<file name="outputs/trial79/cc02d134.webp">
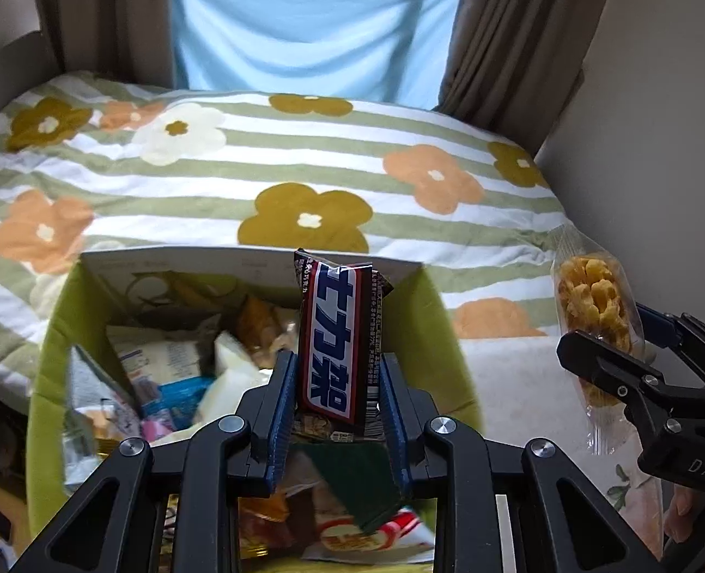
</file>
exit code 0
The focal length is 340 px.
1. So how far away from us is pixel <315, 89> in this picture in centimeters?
121cm
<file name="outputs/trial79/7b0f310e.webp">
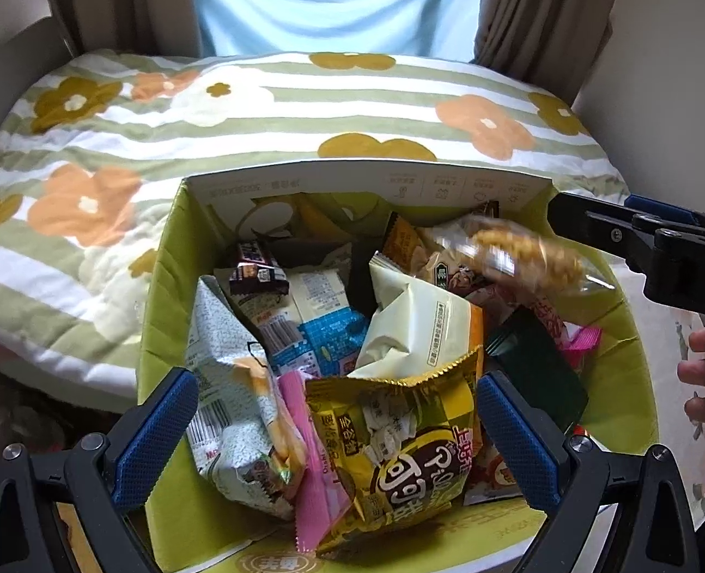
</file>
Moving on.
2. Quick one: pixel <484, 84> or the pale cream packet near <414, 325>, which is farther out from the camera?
Pixel <484, 84>
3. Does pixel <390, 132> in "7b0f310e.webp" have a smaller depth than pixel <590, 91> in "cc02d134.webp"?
Yes
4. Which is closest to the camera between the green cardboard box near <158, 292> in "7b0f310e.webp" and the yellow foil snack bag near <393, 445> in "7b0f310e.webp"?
The yellow foil snack bag
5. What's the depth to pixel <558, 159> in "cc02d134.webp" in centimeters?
110cm
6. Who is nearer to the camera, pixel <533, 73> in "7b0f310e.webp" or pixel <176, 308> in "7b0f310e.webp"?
Pixel <176, 308> in "7b0f310e.webp"
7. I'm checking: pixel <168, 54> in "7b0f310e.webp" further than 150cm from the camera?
No
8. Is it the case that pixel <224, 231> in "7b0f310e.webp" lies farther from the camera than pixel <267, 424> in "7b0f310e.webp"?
Yes
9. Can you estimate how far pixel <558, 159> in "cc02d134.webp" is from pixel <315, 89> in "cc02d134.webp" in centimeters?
104cm
